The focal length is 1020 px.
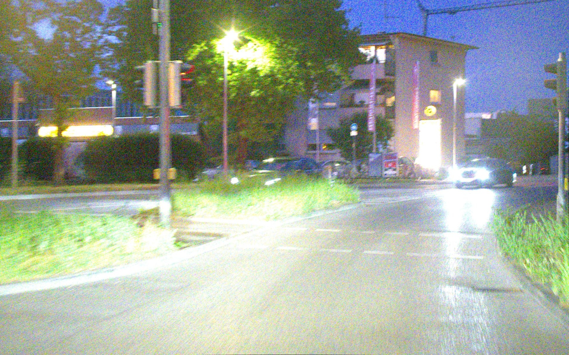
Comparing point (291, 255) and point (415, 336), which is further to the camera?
point (291, 255)

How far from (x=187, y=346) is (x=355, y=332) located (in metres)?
1.59

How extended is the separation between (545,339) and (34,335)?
4.26 m

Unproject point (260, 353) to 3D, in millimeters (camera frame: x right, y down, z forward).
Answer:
(-170, 1348, 7677)

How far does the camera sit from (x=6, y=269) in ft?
35.1

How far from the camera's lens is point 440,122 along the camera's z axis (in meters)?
62.4

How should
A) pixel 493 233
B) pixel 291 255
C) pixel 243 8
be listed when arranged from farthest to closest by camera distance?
pixel 243 8 → pixel 493 233 → pixel 291 255

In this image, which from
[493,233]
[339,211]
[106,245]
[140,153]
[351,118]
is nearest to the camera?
[106,245]

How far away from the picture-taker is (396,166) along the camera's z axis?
52.7 m

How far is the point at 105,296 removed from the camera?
10132 millimetres

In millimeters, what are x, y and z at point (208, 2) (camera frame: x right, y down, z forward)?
(-3019, -6965, 41406)

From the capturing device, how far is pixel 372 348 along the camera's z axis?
796 cm

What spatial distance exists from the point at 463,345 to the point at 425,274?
4.80 meters

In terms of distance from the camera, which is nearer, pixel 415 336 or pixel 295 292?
pixel 415 336

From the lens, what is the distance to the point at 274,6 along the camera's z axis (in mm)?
40454

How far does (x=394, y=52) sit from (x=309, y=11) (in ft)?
96.6

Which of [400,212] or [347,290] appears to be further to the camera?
[400,212]

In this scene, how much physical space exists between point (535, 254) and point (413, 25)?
5656 centimetres

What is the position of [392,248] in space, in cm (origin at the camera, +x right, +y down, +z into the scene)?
(175, 118, 1614)

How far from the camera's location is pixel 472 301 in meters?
10.8

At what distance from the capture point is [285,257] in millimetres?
14429

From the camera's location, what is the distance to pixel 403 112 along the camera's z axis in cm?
7030

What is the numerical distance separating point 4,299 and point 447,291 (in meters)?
4.87
